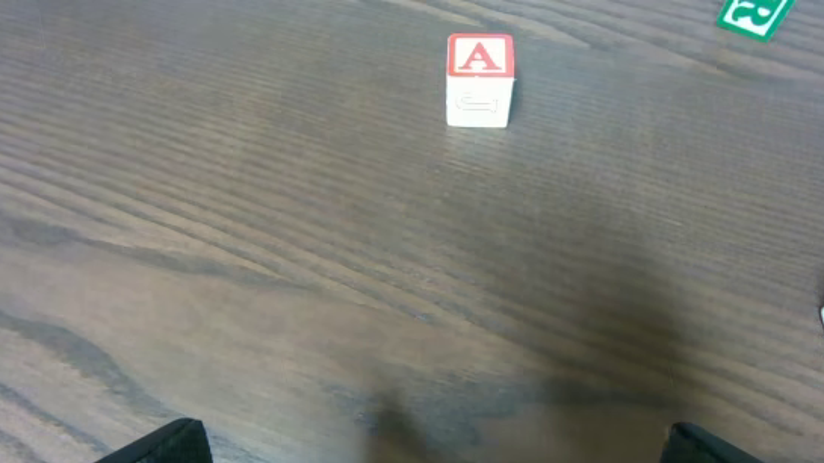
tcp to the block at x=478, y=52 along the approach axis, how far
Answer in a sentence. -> Along where the gripper points, the separation between its tips and the block at x=478, y=52 is 173 mm.
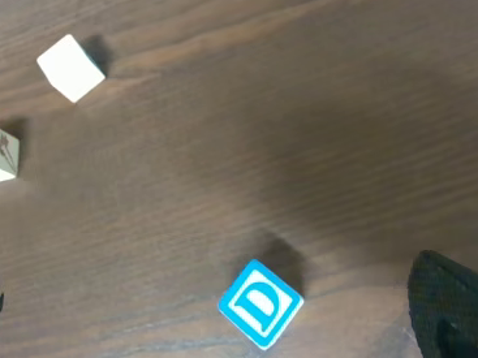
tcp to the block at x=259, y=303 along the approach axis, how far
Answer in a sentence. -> Along where the gripper points, the separation between its tips and the block at x=259, y=303 is 76 mm.
